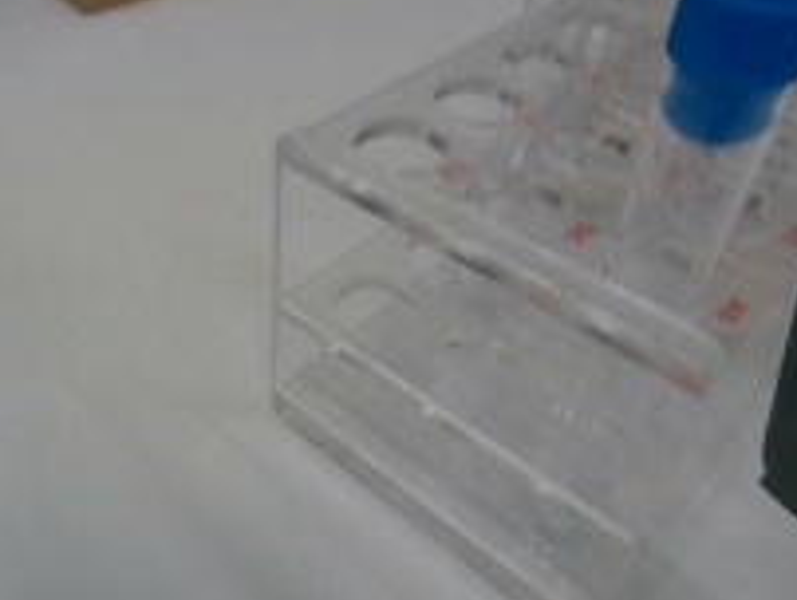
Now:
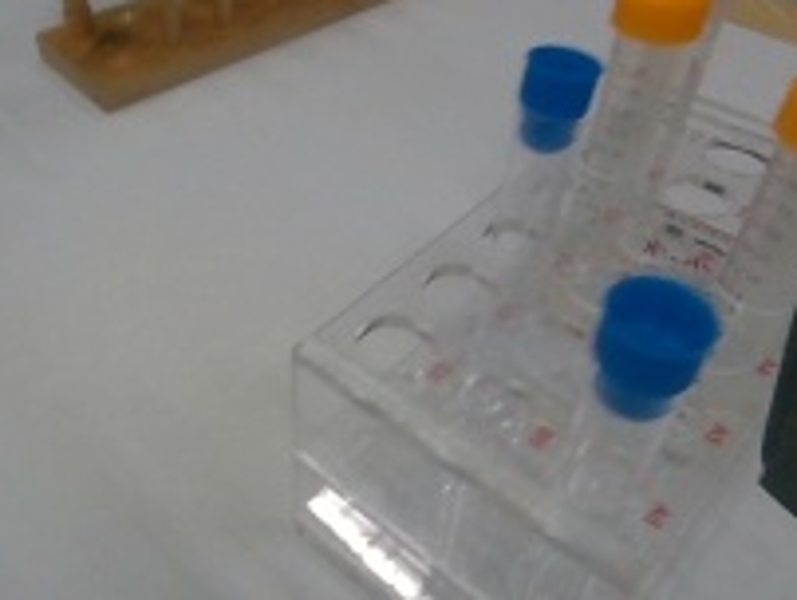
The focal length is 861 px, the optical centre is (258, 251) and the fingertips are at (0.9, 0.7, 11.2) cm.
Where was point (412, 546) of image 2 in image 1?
[412, 397]
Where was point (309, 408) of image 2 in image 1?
[293, 248]
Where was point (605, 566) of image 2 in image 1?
[671, 362]
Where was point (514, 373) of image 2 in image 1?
[546, 173]
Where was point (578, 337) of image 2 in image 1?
[620, 148]
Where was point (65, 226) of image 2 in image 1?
[31, 117]
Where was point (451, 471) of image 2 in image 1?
[472, 268]
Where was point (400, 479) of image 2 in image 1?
[399, 321]
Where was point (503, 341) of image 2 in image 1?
[530, 146]
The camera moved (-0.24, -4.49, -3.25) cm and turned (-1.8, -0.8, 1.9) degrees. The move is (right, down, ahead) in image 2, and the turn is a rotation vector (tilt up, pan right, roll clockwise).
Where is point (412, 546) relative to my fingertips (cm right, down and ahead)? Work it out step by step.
Match in image 1: (412, 397)
Lens distortion: small
Corrected for the turn = (412, 397) rotated by (1.8, 0.8, -1.9) degrees = (428, 364)
Parallax in y = 364 - 546 = -182 px
Pixels from centre = 364 - 251 = 113 px
Depth = (focal length * move down - pixels from centre * move ahead) / parallax = (861 * (-4.49) - 113 * (-3.25)) / (-182) = (-3865.89 - (-367.25)) / (-182) = -3498.64 / (-182) = 19.2 cm
Right of the camera = (x - centre x) * depth / focal length = (412 - 258) * 19.2 / 861 = 3.4 cm
Down from the camera = (y - centre y) * depth / focal length = (546 - 251) * 19.2 / 861 = 6.6 cm
Offset = (right, down, depth) - fingertips = (3.4, 6.6, 19.2) - (0.9, 0.7, 11.2) = (2.5, 5.9, 8.0) cm
Between the fingers? no
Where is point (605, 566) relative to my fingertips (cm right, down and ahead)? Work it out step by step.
Match in image 1: (671, 362)
Lens distortion: small
Corrected for the turn = (671, 362) rotated by (1.8, 0.8, -1.9) degrees = (688, 321)
Parallax in y = 321 - 566 = -245 px
Pixels from centre = 321 - 251 = 70 px
Depth = (focal length * move down - pixels from centre * move ahead) / parallax = (861 * (-4.49) - 70 * (-3.25)) / (-245) = (-3865.89 - (-227.5)) / (-245) = -3638.39 / (-245) = 14.9 cm
Right of the camera = (x - centre x) * depth / focal length = (605 - 258) * 14.9 / 861 = 6.0 cm
Down from the camera = (y - centre y) * depth / focal length = (566 - 251) * 14.9 / 861 = 5.5 cm
Offset = (right, down, depth) - fingertips = (6.0, 5.5, 14.9) - (0.9, 0.7, 11.2) = (5.1, 4.8, 3.7) cm
Between the fingers? no
